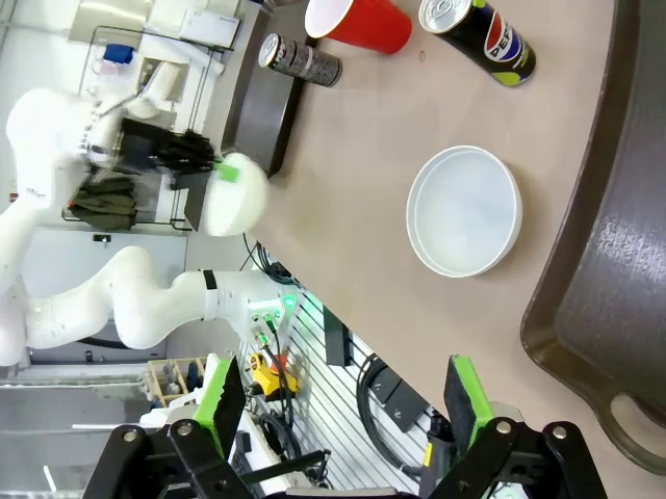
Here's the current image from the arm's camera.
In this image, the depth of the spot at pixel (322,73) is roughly 19 inches.
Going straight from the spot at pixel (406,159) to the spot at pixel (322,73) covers 8 inches.
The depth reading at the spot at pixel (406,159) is 16 inches.
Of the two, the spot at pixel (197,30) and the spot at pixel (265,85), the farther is the spot at pixel (197,30).
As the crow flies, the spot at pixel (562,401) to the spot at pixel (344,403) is 20 inches.
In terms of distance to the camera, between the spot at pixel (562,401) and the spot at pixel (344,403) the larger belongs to the spot at pixel (344,403).
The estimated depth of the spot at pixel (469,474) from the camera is 3 inches.
